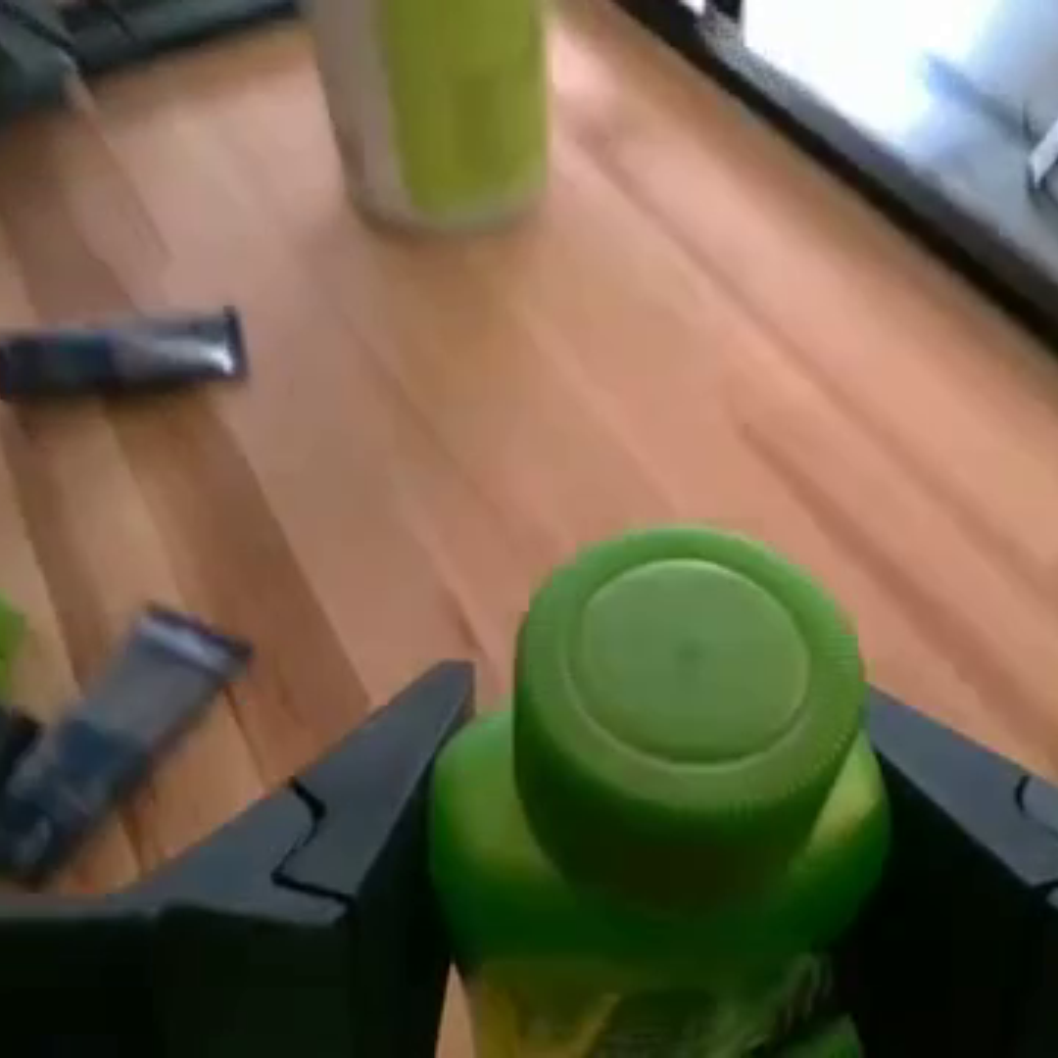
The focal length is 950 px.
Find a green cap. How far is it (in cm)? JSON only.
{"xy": [689, 662], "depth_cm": 6.2}
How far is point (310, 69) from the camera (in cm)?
54.4
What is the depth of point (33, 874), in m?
0.280
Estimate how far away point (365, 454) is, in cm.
38.7
